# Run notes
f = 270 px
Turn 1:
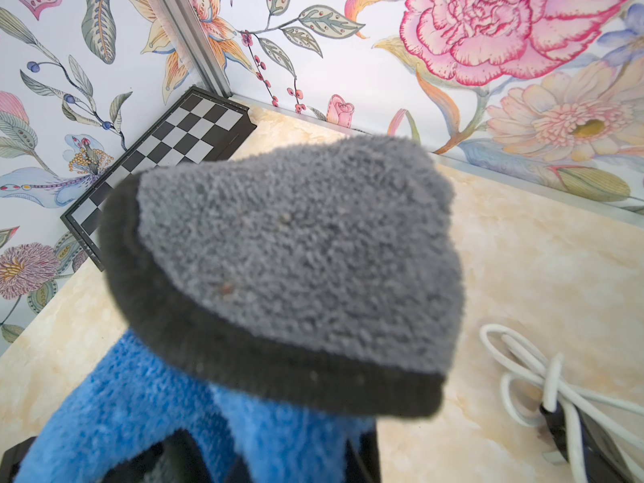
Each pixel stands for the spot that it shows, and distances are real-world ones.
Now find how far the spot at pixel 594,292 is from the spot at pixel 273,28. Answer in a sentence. It's about 46.9cm.
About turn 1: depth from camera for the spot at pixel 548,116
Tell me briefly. 29.6cm or so.
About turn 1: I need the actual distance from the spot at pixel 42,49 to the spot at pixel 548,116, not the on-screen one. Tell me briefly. Approximately 59.0cm.
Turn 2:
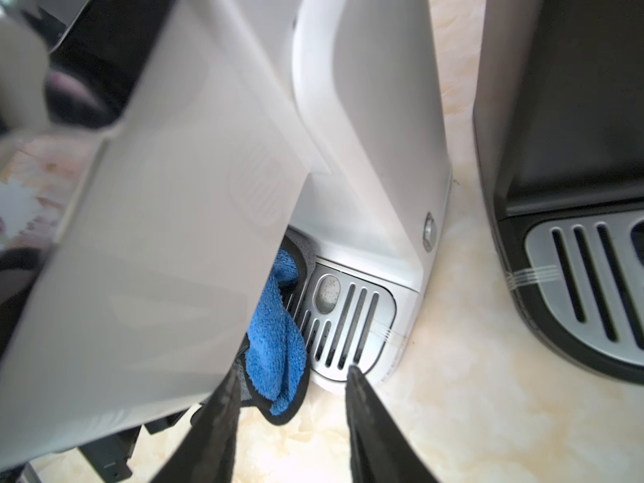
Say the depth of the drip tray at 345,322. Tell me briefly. Approximately 20.0cm.
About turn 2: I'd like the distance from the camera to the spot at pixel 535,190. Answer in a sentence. It's about 17.2cm away.
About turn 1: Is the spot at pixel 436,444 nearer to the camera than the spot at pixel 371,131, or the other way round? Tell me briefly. The spot at pixel 436,444, it seems.
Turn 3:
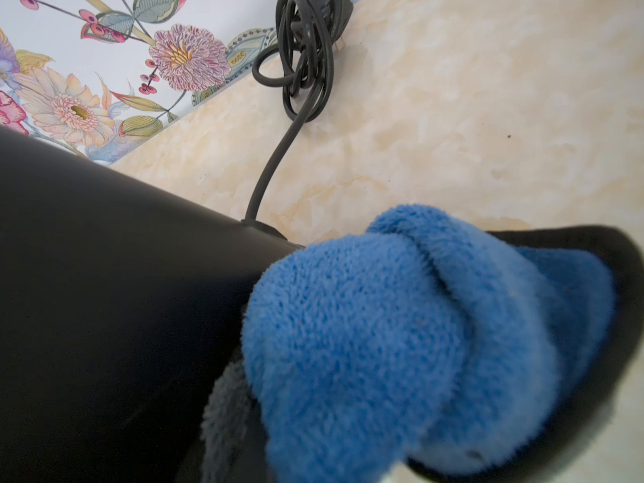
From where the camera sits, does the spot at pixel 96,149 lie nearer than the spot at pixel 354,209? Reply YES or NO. NO
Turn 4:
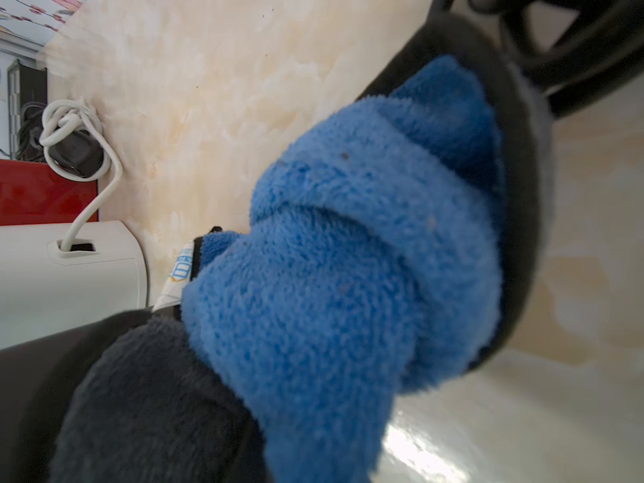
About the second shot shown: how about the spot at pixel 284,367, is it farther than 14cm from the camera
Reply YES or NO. YES
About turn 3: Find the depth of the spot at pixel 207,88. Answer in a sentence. The camera is 32.2cm from the spot at pixel 207,88.
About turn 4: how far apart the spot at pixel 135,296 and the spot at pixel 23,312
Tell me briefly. Looks like 7.4cm.
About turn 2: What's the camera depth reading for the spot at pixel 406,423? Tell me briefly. About 19.4cm.
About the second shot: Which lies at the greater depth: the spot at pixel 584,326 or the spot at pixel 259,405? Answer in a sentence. The spot at pixel 259,405, it's more distant.
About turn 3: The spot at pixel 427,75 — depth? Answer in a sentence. It's 19.6cm away.
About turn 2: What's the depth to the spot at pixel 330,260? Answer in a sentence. The camera is 21.6cm from the spot at pixel 330,260.
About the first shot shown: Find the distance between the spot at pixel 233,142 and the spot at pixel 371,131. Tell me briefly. About 21.9cm apart.
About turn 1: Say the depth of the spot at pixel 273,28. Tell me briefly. Maybe 37.1cm.
